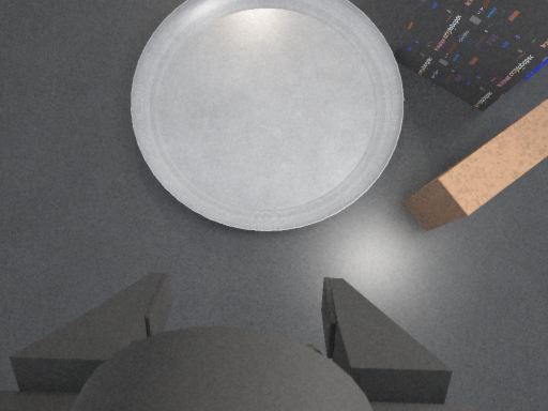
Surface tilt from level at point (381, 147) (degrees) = 38
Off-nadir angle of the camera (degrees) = 11
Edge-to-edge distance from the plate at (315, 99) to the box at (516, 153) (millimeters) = 36
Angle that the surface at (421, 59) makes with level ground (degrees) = 90
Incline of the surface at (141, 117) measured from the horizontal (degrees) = 42
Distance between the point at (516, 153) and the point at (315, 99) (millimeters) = 202
